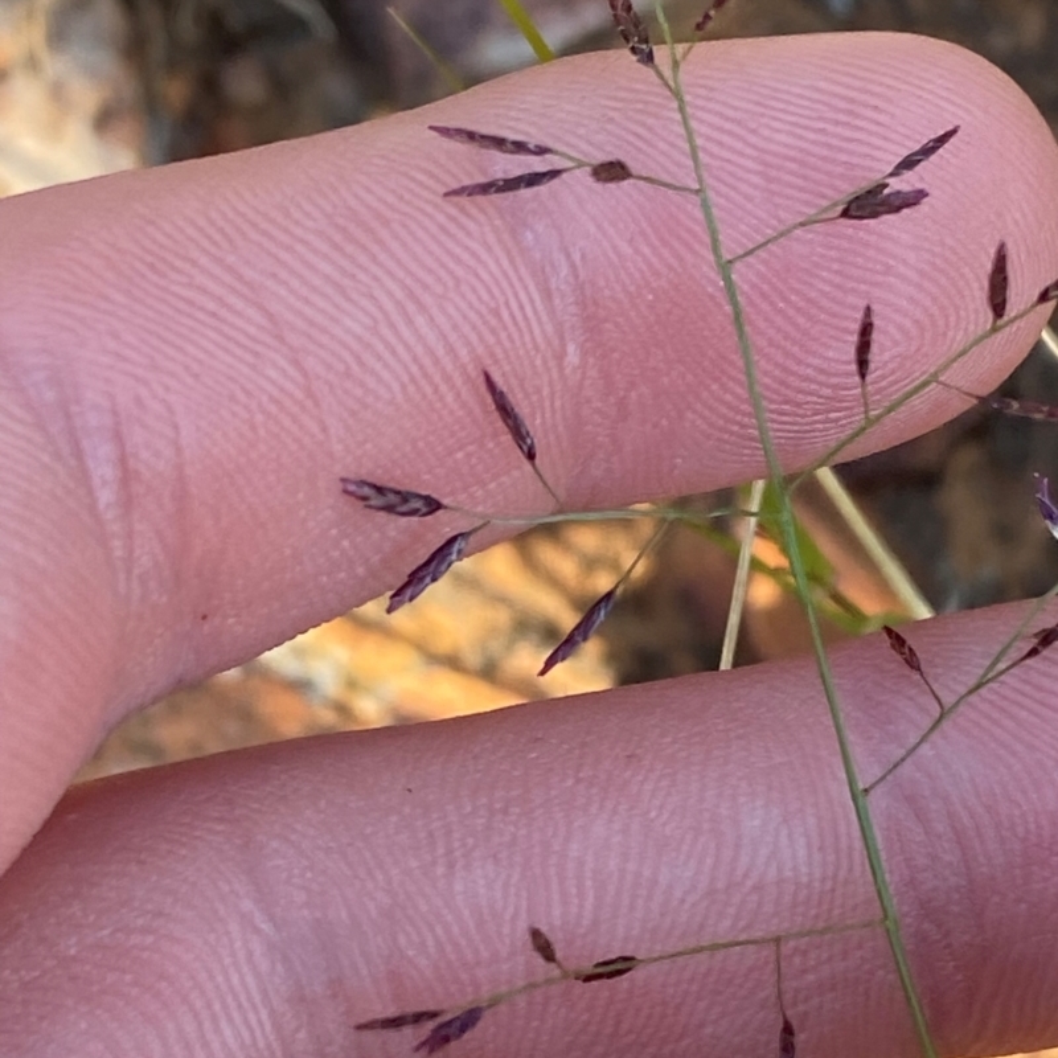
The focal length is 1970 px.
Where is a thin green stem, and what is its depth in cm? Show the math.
Pixel: (664, 958)
Endpoints: (450, 1009), (874, 918)
Apparent size = √((874 − 450)² + (1009 − 918)²) = 434 px
Actual size ≈ 1.5 cm
Distance = focal length × actual size / apparent size = 1970 × 1.5 / 434 = 6.8 cm
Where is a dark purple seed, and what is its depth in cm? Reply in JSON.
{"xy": [505, 184], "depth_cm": 7.2}
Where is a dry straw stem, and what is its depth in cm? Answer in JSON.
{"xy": [742, 575], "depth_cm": 9.6}
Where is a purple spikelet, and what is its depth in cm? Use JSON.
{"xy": [581, 631], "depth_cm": 7.1}
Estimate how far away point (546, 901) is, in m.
0.080
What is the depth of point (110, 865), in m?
0.078
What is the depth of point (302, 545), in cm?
7.7
